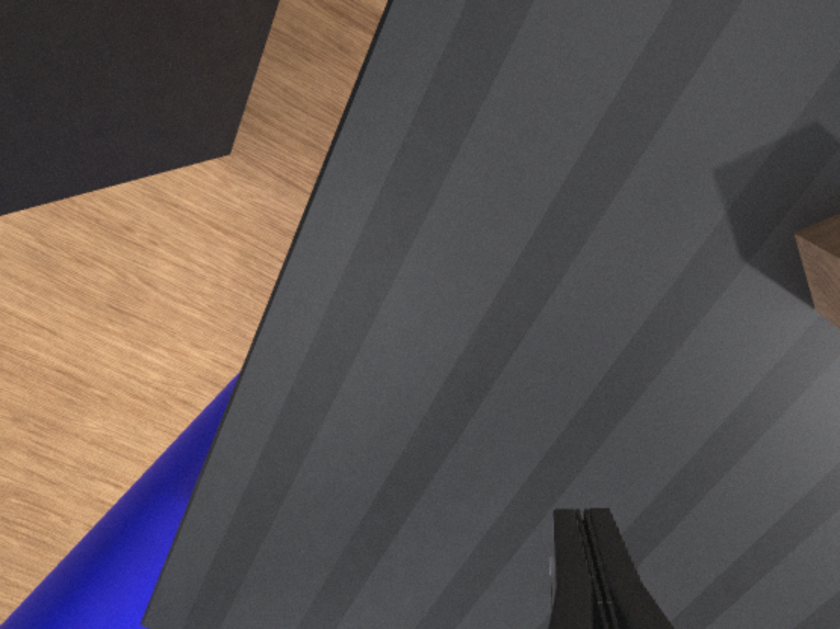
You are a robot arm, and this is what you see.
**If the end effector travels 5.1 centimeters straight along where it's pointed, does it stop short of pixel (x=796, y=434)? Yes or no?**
yes

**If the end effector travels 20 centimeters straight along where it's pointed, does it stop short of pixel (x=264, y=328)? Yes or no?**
no

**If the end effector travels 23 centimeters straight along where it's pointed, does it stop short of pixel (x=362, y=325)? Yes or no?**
no

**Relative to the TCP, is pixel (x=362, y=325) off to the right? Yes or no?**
no

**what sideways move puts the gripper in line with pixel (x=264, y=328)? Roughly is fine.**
10 centimeters left to line up with pixel (x=264, y=328).

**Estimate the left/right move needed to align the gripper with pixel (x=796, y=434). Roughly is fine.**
10 centimeters right, more or less.

